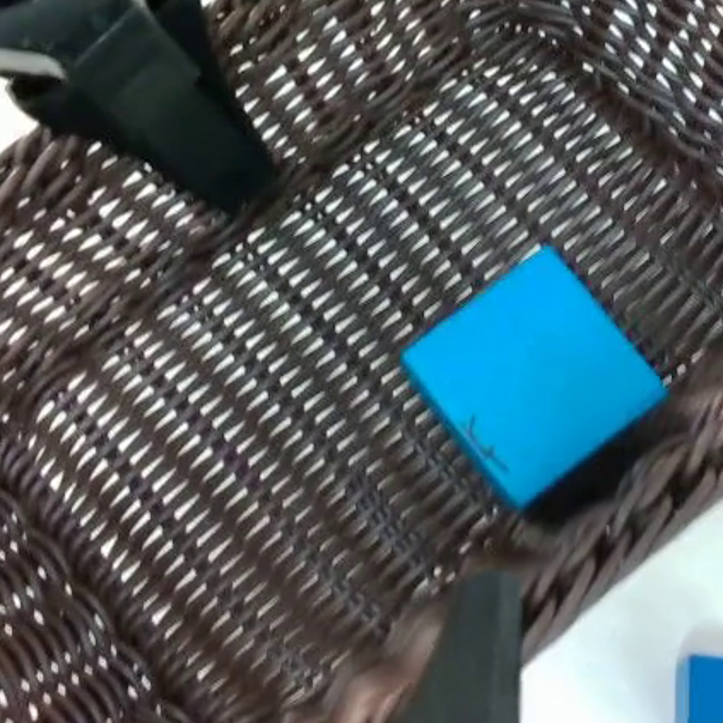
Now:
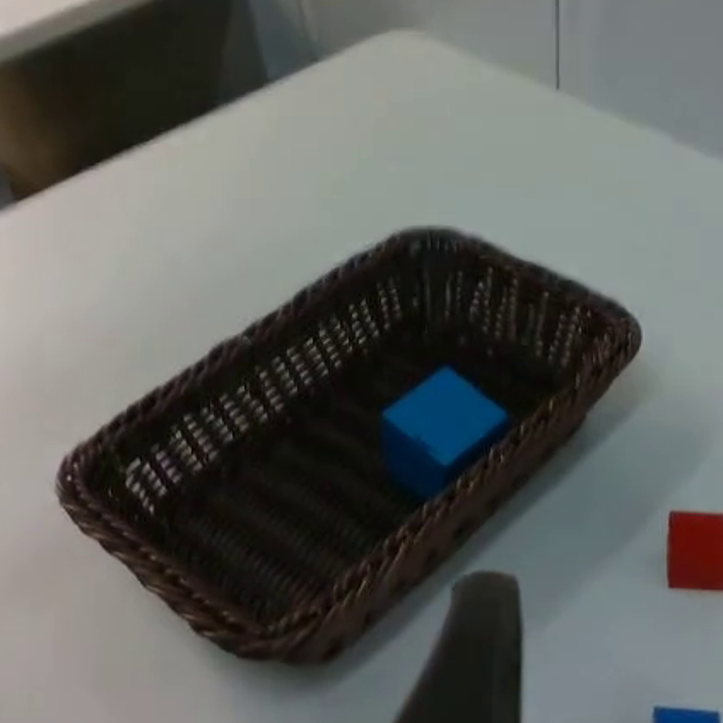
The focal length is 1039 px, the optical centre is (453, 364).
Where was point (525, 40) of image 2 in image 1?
out of view
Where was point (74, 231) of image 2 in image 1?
out of view
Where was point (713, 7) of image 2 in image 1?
out of view
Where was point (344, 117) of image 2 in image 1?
out of view
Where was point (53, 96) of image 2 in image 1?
out of view
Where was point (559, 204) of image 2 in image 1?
out of view
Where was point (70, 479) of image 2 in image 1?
out of view
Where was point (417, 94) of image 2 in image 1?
out of view
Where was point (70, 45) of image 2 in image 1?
out of view
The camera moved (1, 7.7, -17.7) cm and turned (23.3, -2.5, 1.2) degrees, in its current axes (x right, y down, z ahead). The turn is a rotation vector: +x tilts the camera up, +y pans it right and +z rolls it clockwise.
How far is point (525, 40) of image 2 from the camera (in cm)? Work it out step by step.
Same point in image 1: out of view, so can't triangulate
Depth ~ 93.2 cm
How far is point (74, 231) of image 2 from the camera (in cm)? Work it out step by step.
Same point in image 1: out of view, so can't triangulate
Depth ~ 81.2 cm
